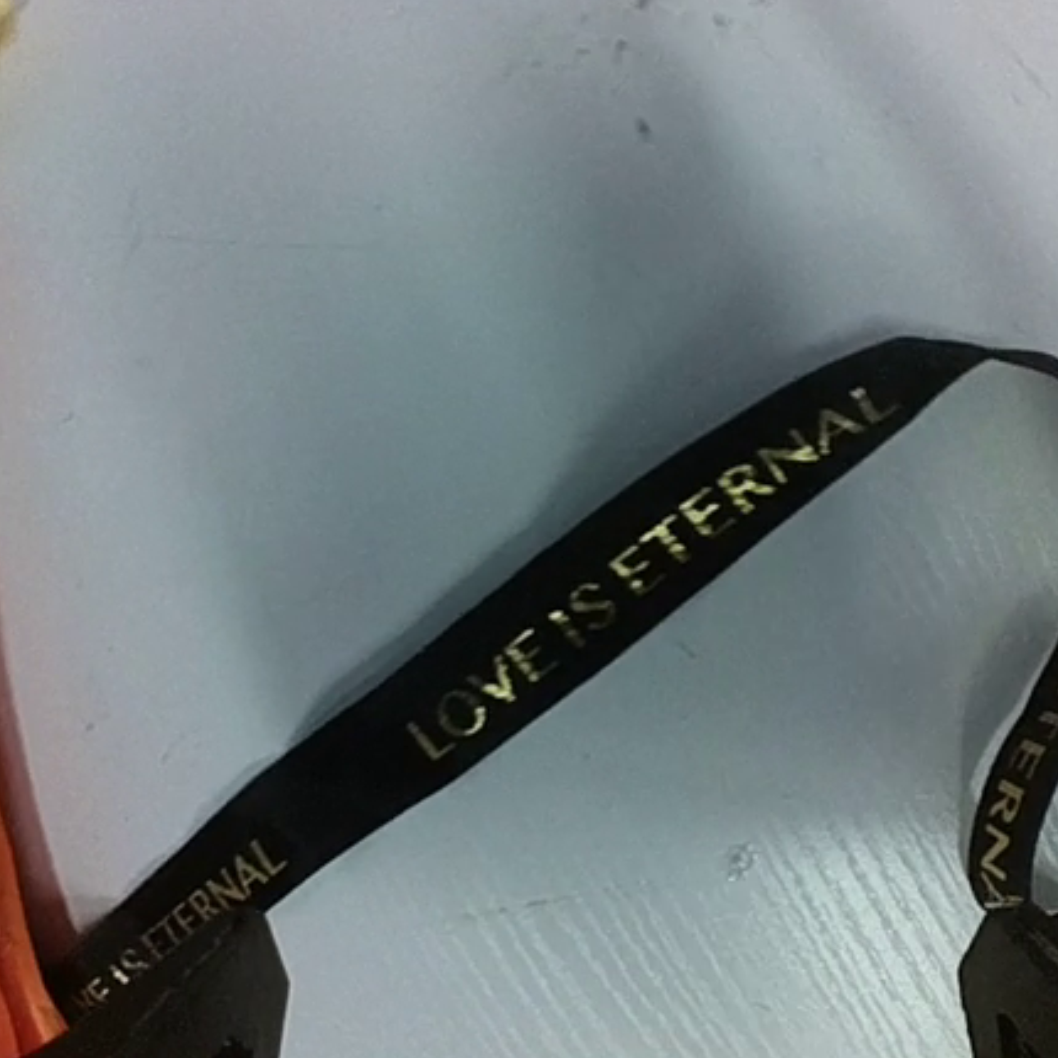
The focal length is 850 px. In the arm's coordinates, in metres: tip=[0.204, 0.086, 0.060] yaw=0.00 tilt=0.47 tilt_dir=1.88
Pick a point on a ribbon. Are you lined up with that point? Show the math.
Ribbon: at (665, 549)
Going straight down, the gripper lands at: (686, 793)
Offset right in the image ~ -0.004 m
Offset up in the image ~ 0.048 m
Image right, in the arm's axes = (cos(yaw), sin(yaw)) = (cos(0.00), sin(0.00)) = (1.000, 0.000)
Image up, in the arm's axes = (-sin(yaw), cos(yaw)) = (0.000, 1.000)
Move = offset right * image right + offset up * image up = -0.004 * (1.000, 0.000) + 0.048 * (0.000, 1.000) = (-0.004, 0.048) m
Goal = tip + move = (0.204, 0.086) + (-0.004, 0.048) = (0.200, 0.134) m
Length of the move = sqrt((-0.004)**2 + 0.048**2) = 0.048 m
Lined up (within 0.02 m)? 0.048 >= 0.02, so no
